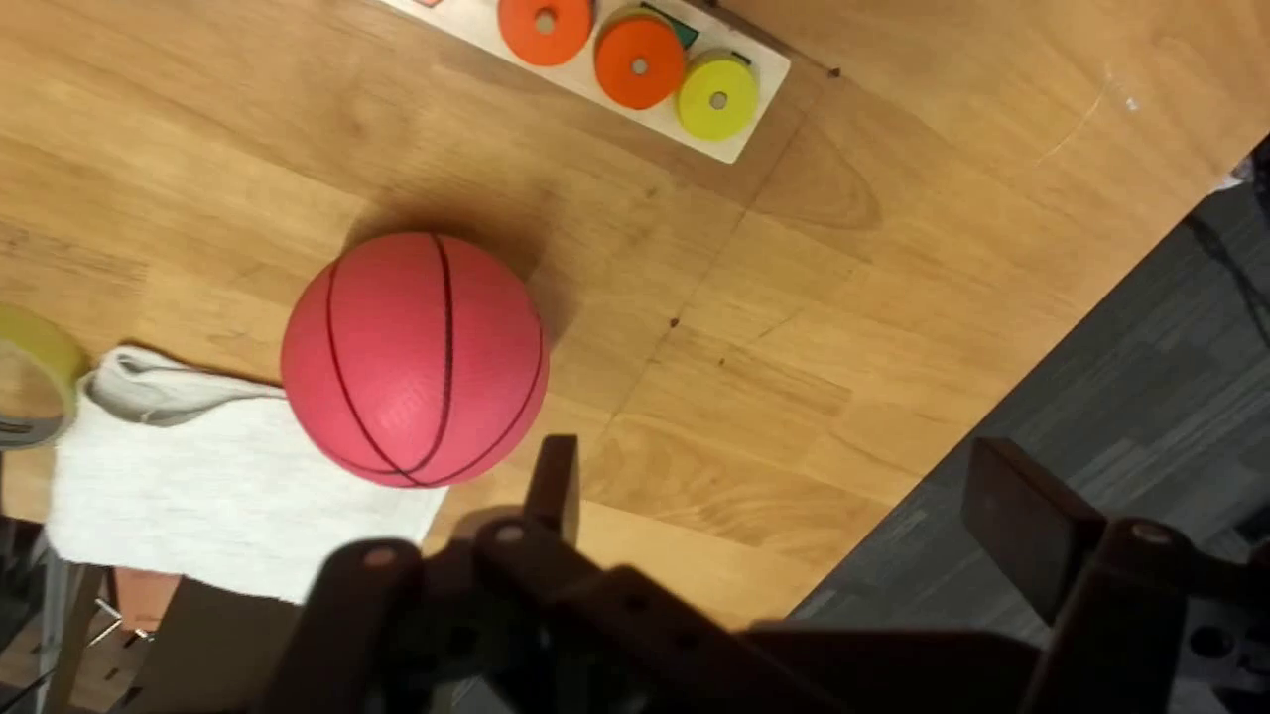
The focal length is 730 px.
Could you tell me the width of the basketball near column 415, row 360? 11.4cm
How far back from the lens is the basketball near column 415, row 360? 29.6cm
